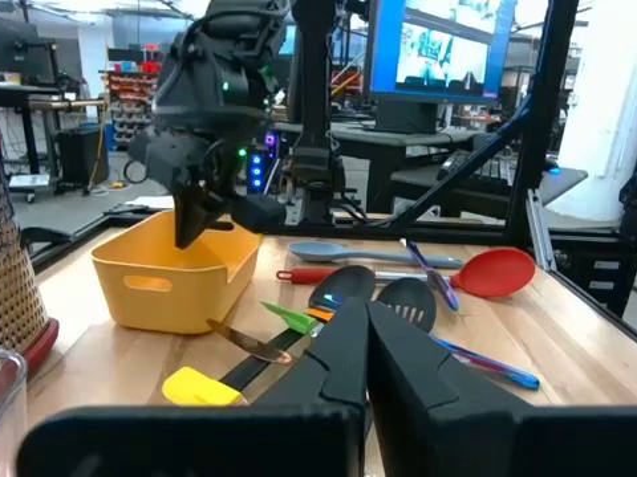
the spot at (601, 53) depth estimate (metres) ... 3.128
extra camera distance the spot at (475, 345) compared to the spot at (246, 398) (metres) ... 0.119
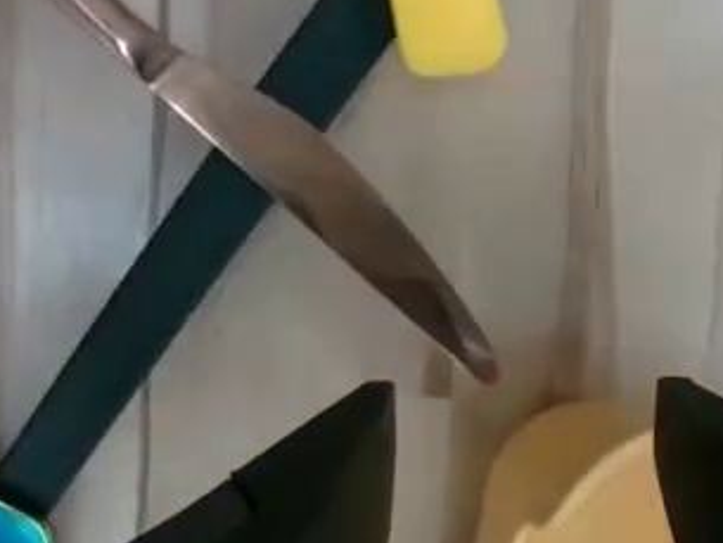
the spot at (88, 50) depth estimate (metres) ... 0.212
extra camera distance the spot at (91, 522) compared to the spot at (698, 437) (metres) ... 0.134
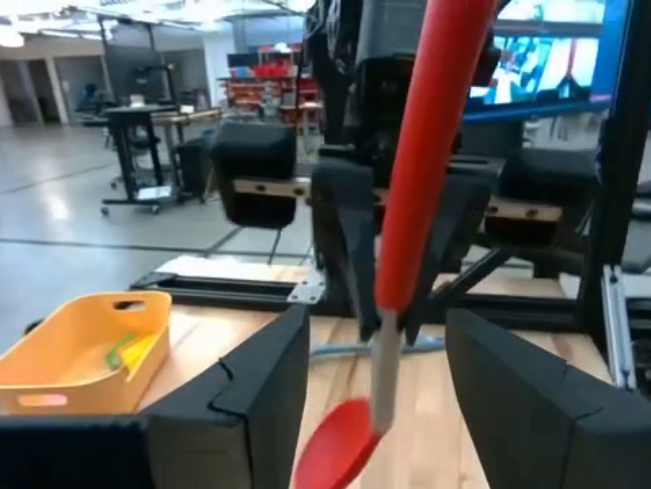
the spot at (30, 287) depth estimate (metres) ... 2.738
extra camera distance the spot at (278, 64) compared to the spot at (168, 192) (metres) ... 0.846
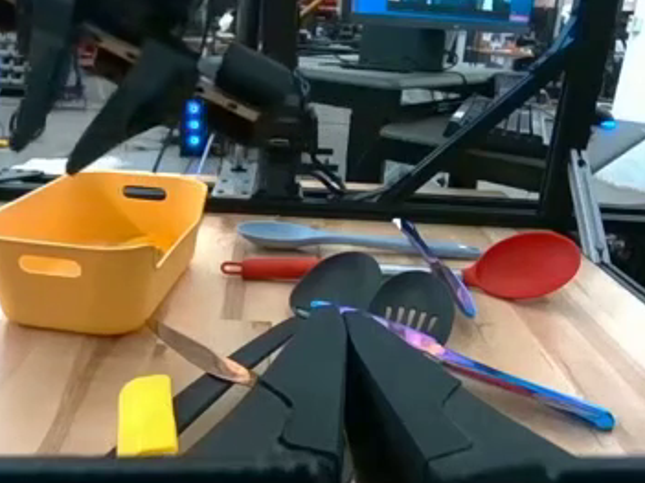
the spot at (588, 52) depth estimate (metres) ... 0.699
